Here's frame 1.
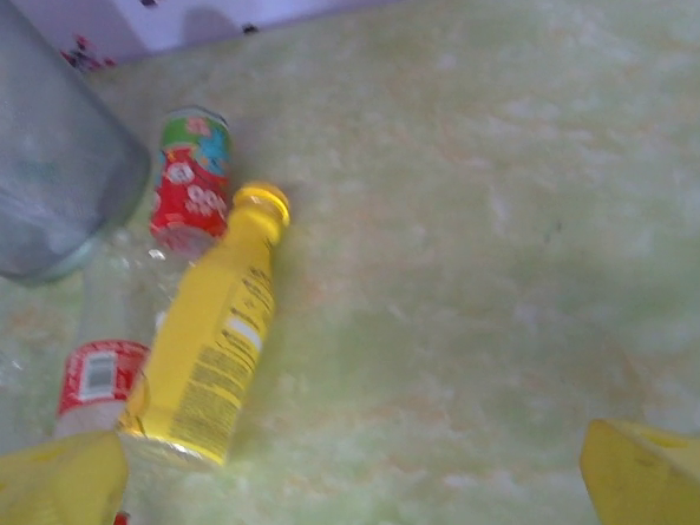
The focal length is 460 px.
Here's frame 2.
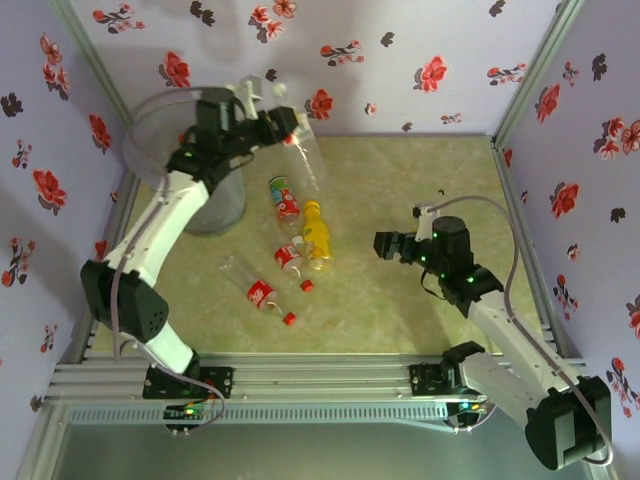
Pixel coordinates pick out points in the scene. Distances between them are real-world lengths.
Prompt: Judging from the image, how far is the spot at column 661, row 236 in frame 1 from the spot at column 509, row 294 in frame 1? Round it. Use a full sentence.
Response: In the real scene, the spot at column 661, row 236 in frame 1 and the spot at column 509, row 294 in frame 1 are separated by 9 cm, point to point.

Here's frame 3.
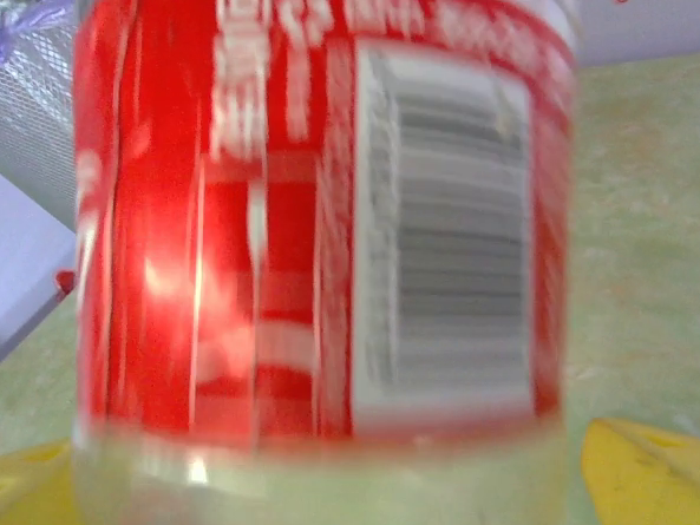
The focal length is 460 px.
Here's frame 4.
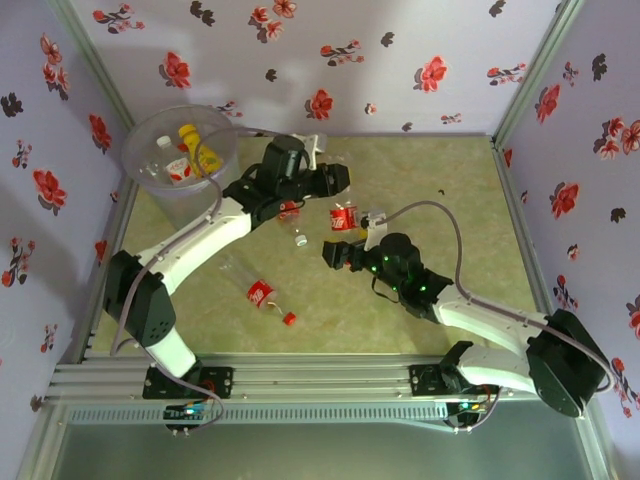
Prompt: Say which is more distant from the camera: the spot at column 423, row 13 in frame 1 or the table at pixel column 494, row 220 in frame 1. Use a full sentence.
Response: Comparing how far the spot at column 423, row 13 in frame 1 and the table at pixel column 494, row 220 in frame 1 are from the camera, the farther is the spot at column 423, row 13 in frame 1.

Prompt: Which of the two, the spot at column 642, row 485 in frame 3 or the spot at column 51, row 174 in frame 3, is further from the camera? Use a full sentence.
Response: Between the spot at column 642, row 485 in frame 3 and the spot at column 51, row 174 in frame 3, the object deeper in the scene is the spot at column 51, row 174 in frame 3.

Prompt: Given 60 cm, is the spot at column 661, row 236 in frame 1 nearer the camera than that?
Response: Yes.

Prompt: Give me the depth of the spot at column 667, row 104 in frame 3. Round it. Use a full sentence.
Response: The camera sees the spot at column 667, row 104 in frame 3 at a depth of 39 cm.

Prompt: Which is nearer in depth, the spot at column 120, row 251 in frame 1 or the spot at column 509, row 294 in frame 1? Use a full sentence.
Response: For the spot at column 120, row 251 in frame 1 versus the spot at column 509, row 294 in frame 1, closer to the camera is the spot at column 509, row 294 in frame 1.

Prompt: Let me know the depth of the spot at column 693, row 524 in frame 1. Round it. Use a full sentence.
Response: The distance between the lens and the spot at column 693, row 524 in frame 1 is 6 cm.

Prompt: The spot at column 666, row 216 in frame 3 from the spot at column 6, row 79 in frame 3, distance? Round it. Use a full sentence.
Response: The segment joining the spot at column 666, row 216 in frame 3 and the spot at column 6, row 79 in frame 3 has a length of 44 cm.

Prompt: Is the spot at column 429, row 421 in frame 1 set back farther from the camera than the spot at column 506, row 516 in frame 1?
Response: Yes.

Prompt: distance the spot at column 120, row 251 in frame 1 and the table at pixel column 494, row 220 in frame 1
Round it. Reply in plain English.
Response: Straight-line distance, the spot at column 120, row 251 in frame 1 to the table at pixel column 494, row 220 in frame 1: 35 cm.

